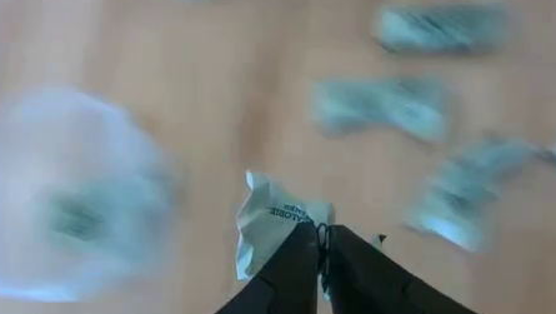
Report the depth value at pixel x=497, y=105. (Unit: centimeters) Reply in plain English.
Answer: From the viewpoint of this photo, pixel x=497, y=105 is 16.9 cm away.
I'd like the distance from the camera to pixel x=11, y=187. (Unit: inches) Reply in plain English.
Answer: Along the camera's viewing axis, pixel x=11, y=187 is 9.9 in out.
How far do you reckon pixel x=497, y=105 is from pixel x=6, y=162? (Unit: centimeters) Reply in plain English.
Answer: A string stretched from pixel x=497, y=105 to pixel x=6, y=162 would measure 28.1 cm.
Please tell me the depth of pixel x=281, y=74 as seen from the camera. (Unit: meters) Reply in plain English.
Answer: The z-distance from the camera to pixel x=281, y=74 is 0.207 m.
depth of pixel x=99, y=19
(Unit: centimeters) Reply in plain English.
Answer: Pixel x=99, y=19 appears at a camera distance of 26.2 cm.
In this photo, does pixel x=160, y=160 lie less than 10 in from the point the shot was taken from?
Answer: Yes
